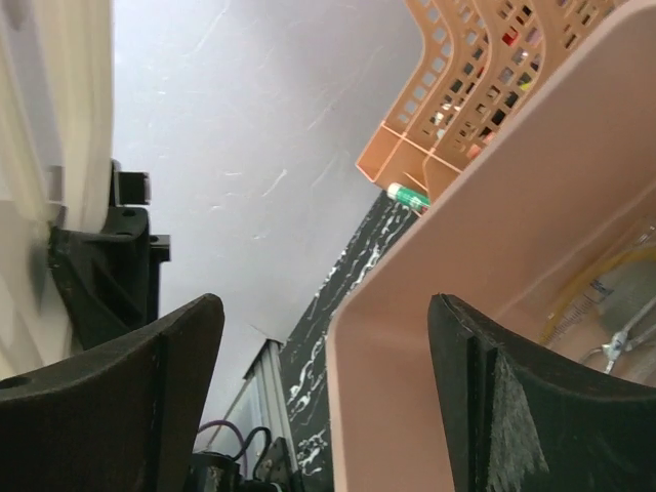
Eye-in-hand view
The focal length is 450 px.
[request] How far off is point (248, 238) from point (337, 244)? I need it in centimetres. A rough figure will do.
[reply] 15 centimetres
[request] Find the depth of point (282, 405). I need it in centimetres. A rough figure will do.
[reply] 68 centimetres
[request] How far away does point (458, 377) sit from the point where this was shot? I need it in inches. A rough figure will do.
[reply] 4 inches
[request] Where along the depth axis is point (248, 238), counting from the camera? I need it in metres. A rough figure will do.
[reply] 0.74 metres
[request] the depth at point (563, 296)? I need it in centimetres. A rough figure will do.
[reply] 31 centimetres
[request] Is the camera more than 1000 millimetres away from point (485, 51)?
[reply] No
